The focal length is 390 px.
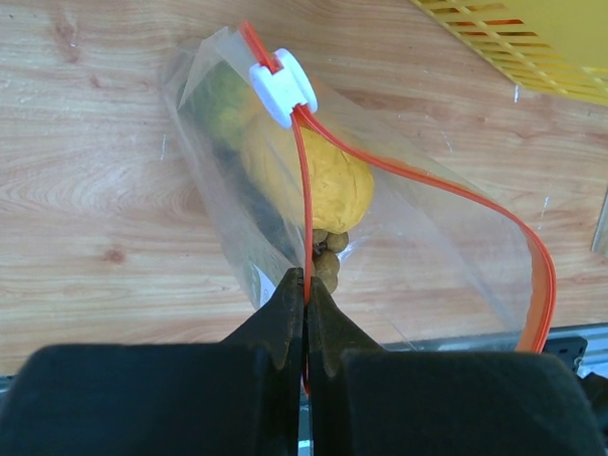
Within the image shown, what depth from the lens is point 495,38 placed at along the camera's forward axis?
0.990 feet

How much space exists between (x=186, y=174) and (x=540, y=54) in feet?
0.957

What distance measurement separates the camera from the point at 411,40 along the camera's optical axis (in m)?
0.349

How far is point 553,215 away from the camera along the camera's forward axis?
46.7 cm

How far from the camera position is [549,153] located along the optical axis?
1.422 feet

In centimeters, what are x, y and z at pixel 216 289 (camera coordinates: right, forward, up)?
(-8.4, 37.7, -5.9)

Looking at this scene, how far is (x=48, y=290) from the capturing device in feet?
1.098

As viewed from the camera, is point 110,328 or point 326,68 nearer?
point 326,68

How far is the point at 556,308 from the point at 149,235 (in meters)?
0.525

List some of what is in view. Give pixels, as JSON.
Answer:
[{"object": "green fruit", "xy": [218, 98]}, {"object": "white slider", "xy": [283, 87]}, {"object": "orange-red zipper", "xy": [302, 181]}]

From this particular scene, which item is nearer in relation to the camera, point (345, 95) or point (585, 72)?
point (585, 72)

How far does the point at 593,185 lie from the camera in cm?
46.8

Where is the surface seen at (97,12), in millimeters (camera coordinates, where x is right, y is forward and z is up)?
(-147, 281, 154)

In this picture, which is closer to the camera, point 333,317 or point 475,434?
point 475,434

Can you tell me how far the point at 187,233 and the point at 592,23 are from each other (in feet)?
1.047

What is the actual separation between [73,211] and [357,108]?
25.6cm

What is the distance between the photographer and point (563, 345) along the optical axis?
543 millimetres

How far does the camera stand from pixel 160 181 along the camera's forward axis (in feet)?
1.084
